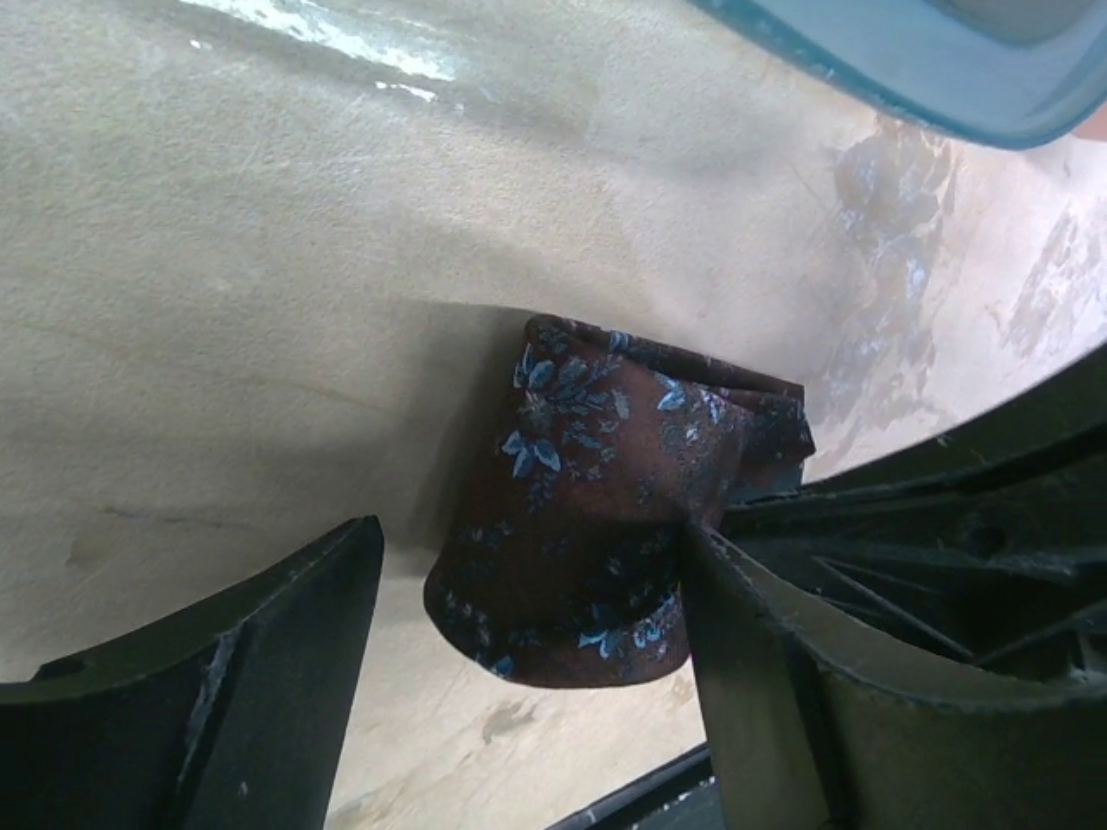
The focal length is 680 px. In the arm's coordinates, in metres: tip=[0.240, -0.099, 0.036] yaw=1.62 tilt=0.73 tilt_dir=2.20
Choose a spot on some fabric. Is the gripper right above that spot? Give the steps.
Fabric: pixel (628, 436)
Spot straight below the gripper: (527, 531)
Offset right in the picture ≈ 0.016 m
Offset up in the picture ≈ 0.024 m
Picture right, in the arm's axes = (cos(yaw), sin(yaw)) = (cos(1.62), sin(1.62)) = (-0.049, 0.999)
Picture up, in the arm's axes = (-sin(yaw), cos(yaw)) = (-0.999, -0.049)
Move = offset right · picture right + offset up · picture up = 0.016 · (-0.049, 0.999) + 0.024 · (-0.999, -0.049) = (-0.025, 0.015) m
Goal = tip + move = (0.240, -0.099) + (-0.025, 0.015) = (0.215, -0.084) m
Length of the move = √((-0.025)² + 0.015²) = 0.029 m
Lined up (within 0.02 m)? 0.029 ≥ 0.02, so no
